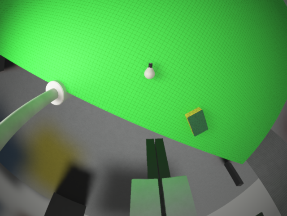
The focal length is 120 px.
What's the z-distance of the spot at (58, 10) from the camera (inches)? 9.8 inches or so.
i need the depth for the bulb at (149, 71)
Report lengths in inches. That's 12.9 inches.
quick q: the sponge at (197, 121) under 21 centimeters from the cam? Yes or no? No
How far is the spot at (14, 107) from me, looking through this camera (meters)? 1.056 meters.
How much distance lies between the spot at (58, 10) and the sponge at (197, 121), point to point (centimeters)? Close to 62.0 centimeters.
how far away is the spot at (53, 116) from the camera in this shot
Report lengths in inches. That's 44.2 inches.
